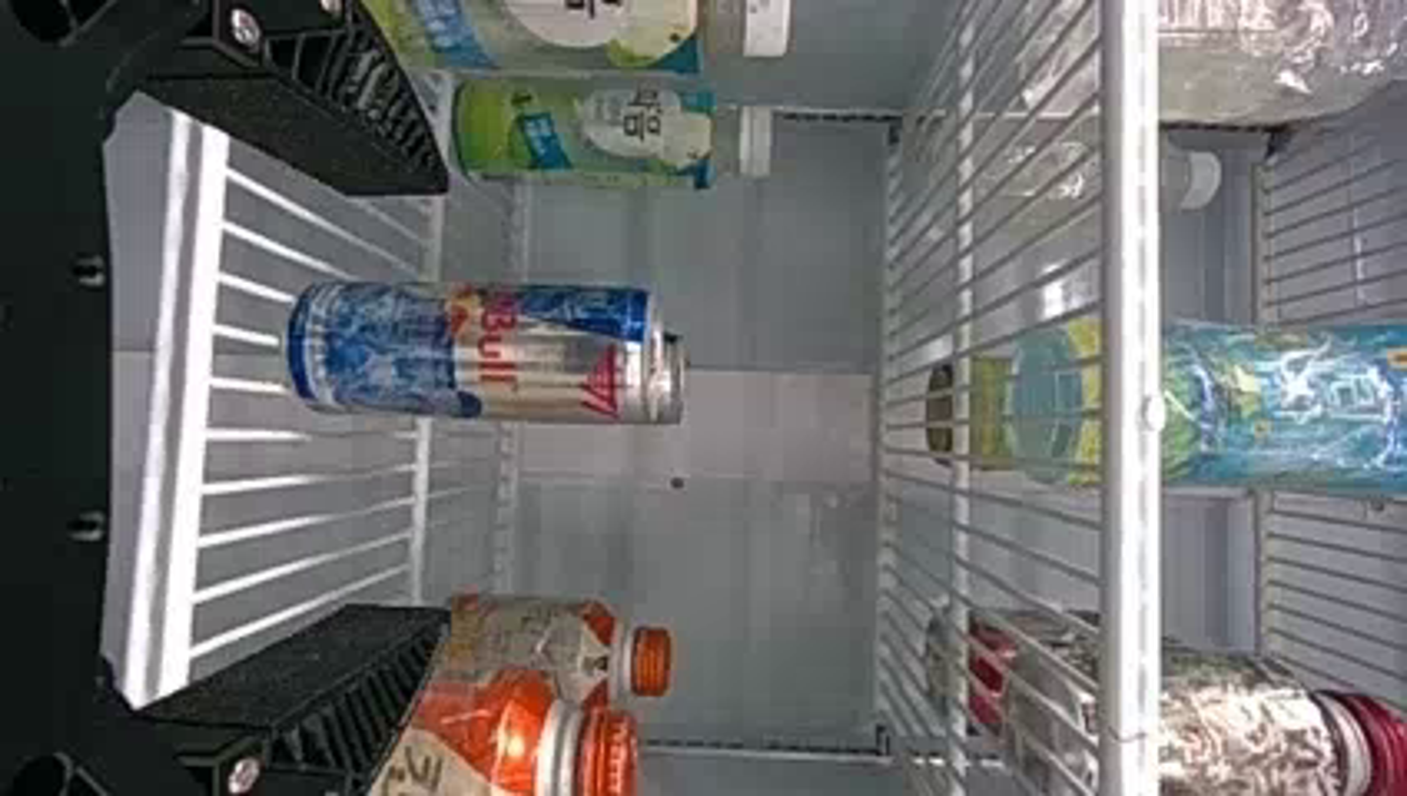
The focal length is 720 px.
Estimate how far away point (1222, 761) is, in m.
0.24
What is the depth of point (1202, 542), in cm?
54.7
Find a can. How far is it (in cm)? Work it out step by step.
Location: (496, 353)
Opposite edges: (473, 414), (475, 285)
Size in pixels = sqrt((475 - 473)^2 + (414 - 285)^2) = 129 px
Real size ≈ 4.7 cm
Depth = focal length * real size / size in pixels = 720 * 4.7 / 129 = 26.2 cm
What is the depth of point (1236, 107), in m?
0.27
